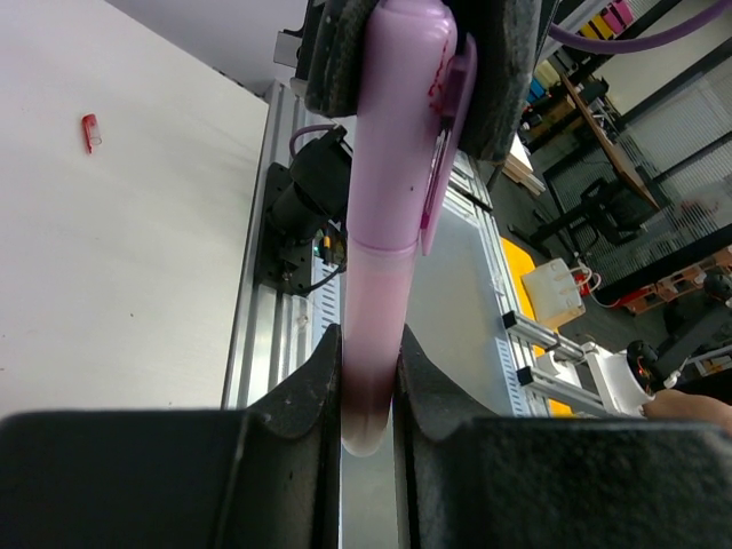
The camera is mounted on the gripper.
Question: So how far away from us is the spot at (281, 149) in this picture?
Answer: That's 65.7 centimeters.

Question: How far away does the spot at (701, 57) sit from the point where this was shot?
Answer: 412.6 centimeters.

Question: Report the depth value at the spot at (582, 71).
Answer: Estimated at 446.0 centimeters.

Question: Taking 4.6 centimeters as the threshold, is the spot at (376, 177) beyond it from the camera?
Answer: yep

